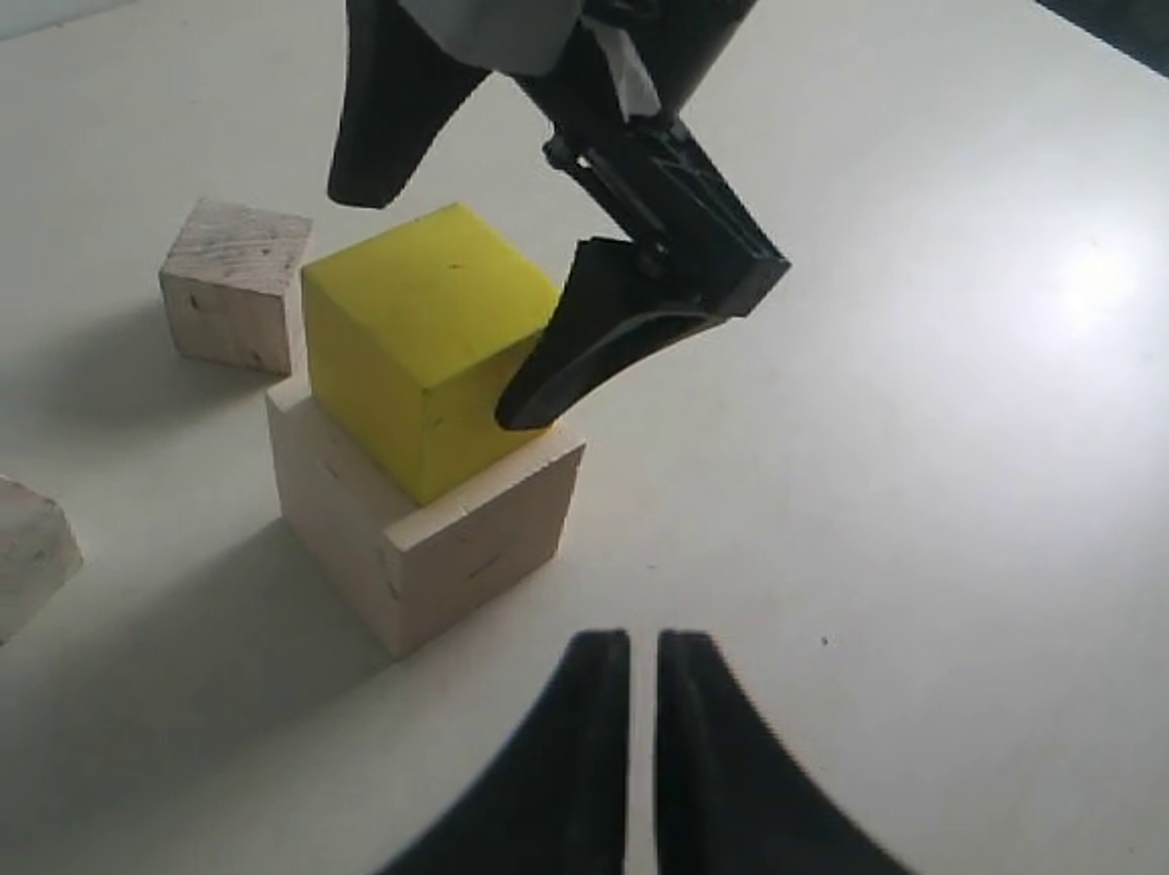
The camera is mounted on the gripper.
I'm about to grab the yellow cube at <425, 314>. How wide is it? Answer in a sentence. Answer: A gripper closing on the yellow cube at <425, 314> needs an opening of about 85mm.
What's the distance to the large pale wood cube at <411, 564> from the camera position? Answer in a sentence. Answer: Relative to the camera, the large pale wood cube at <411, 564> sits at a depth of 323mm.
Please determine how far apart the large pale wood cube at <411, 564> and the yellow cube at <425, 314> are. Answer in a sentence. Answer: The direct distance between the large pale wood cube at <411, 564> and the yellow cube at <425, 314> works out to 83mm.
